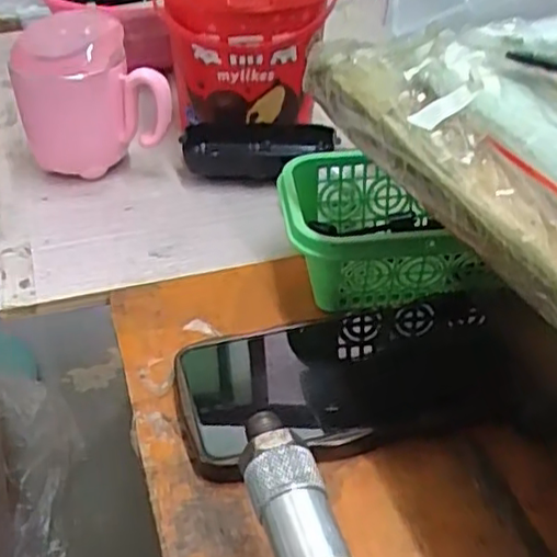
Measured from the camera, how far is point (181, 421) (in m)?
0.331

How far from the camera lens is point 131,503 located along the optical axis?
1065 millimetres

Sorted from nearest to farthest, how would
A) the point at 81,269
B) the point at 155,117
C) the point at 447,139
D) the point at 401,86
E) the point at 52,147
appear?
the point at 447,139 < the point at 401,86 < the point at 81,269 < the point at 155,117 < the point at 52,147

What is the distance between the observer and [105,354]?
1.387 metres

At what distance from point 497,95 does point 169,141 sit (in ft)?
0.936

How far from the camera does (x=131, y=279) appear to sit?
0.420 m

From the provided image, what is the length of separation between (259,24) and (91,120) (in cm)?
14.3

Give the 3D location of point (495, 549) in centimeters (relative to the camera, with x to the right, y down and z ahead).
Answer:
(8.4, 10.5, 28.1)

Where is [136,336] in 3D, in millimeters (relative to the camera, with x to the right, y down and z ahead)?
(-76, 31, 379)

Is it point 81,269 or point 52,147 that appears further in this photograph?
point 52,147

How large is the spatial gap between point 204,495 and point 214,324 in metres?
0.109

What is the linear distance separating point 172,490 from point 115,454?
2.612 feet

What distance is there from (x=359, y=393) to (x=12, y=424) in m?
0.459

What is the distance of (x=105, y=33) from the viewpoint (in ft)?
1.495

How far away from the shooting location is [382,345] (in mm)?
403

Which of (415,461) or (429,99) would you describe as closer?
(429,99)

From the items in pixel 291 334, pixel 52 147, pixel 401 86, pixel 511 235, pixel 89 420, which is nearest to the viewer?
pixel 511 235

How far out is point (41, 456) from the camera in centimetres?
75.2

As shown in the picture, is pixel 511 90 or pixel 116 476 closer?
pixel 511 90

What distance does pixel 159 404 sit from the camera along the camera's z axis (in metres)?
0.341

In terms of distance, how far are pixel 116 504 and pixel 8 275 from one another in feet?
2.407

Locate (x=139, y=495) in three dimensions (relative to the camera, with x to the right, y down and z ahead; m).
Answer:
(-0.210, 0.328, 1.066)

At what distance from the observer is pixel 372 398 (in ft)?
1.371
